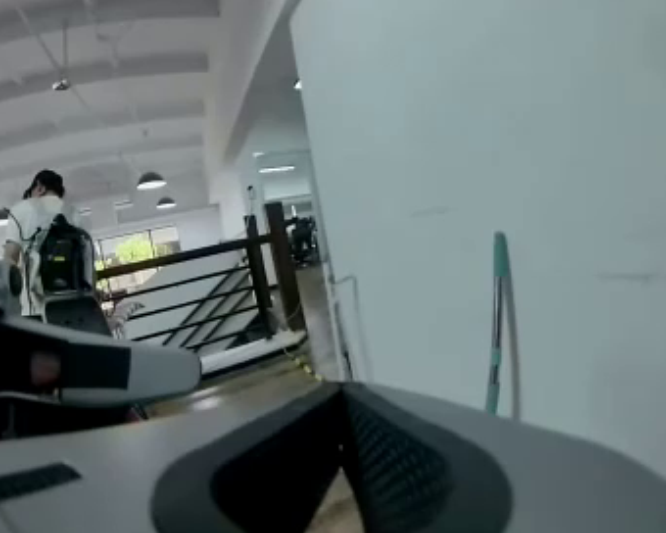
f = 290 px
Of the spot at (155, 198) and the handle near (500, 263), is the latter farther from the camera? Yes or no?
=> No.
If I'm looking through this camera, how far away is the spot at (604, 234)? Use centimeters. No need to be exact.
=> 38 centimeters.
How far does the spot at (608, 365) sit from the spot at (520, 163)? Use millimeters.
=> 413 millimeters.
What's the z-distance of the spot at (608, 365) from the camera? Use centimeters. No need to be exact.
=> 41 centimeters.
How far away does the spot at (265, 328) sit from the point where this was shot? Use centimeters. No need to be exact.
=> 255 centimeters.
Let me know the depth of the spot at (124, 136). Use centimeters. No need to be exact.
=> 415 centimeters.
